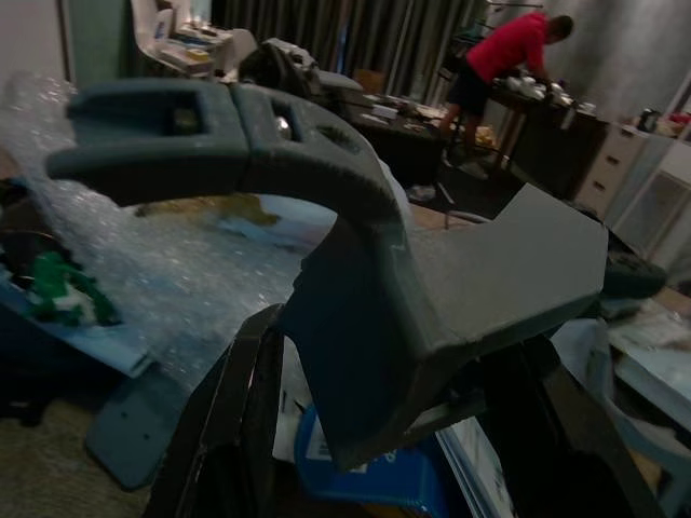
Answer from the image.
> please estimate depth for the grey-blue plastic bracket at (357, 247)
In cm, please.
7.3 cm
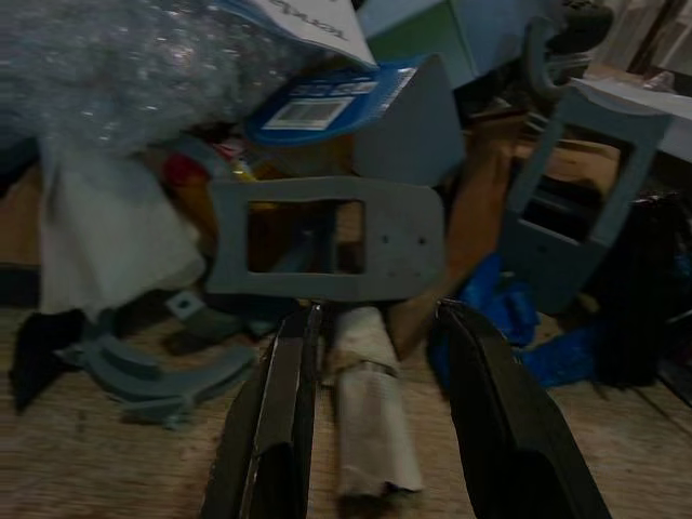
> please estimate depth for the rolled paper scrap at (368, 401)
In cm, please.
15.2 cm
